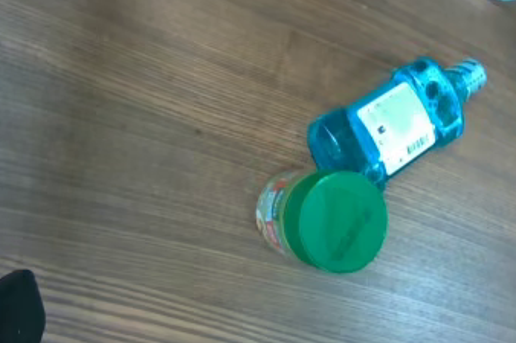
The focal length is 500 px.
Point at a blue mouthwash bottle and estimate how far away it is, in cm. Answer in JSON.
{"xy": [374, 134], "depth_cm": 38.8}
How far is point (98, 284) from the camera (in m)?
0.334
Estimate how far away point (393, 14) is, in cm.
44.8
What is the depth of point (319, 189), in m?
0.311
